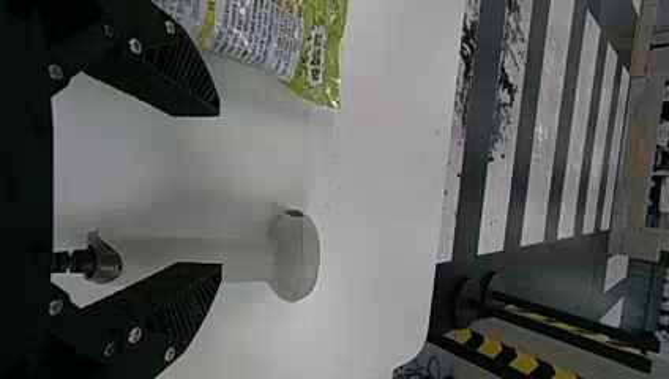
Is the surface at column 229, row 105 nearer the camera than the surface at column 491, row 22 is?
yes

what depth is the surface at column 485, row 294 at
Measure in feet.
8 ft

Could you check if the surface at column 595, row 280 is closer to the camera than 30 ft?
yes

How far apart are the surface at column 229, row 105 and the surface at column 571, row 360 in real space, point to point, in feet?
8 ft

